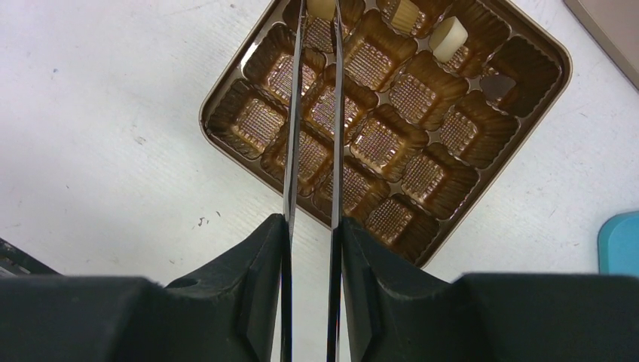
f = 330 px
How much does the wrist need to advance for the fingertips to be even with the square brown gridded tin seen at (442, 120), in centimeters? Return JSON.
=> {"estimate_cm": 10.7}
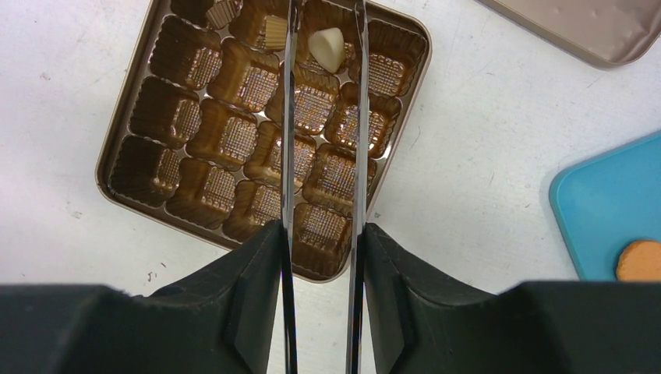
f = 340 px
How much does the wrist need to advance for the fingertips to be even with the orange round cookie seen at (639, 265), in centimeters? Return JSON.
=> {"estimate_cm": 3.6}
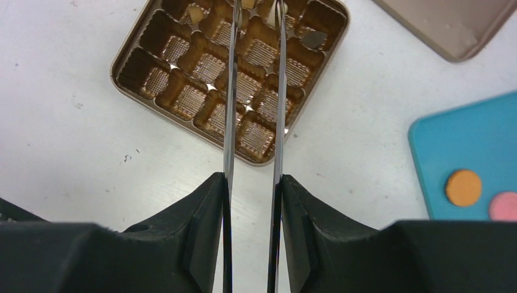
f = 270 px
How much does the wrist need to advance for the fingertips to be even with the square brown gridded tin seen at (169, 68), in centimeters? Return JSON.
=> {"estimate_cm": 17.6}
